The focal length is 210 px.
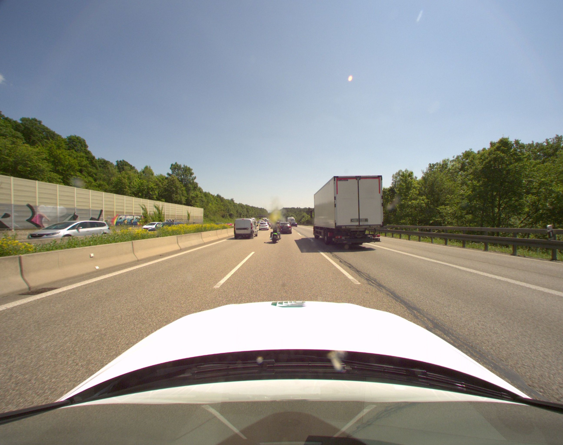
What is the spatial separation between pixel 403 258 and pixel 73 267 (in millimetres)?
11111

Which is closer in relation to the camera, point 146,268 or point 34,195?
point 146,268

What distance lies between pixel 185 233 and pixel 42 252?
7728mm

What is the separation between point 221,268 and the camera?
716 cm

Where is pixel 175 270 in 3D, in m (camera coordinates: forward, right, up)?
(6.86, -3.59, -1.58)

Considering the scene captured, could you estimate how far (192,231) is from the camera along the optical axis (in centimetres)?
1453

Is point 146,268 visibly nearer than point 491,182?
Yes

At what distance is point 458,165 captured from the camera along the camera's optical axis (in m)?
30.5

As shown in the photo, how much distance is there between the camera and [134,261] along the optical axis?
8280 millimetres

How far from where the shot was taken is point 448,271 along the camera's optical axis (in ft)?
20.3

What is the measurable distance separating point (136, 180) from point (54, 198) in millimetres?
30401

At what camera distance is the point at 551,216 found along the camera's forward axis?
16.2m

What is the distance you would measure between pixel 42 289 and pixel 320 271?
7.05m

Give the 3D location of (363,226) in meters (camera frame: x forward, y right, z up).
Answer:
(10.79, 4.02, -0.26)

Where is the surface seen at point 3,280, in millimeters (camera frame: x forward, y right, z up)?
(4573, -6130, -1275)

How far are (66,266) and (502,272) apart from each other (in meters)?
12.4

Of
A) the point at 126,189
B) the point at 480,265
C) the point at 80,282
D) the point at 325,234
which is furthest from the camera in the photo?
the point at 126,189

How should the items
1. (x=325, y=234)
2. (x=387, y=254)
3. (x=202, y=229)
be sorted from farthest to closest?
(x=202, y=229) > (x=325, y=234) > (x=387, y=254)

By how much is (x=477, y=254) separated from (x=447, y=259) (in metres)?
2.54

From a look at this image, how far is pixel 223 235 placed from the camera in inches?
818

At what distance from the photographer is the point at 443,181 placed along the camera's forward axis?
26.6m

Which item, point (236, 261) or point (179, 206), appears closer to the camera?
point (236, 261)

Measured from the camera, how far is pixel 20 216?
20.7 metres
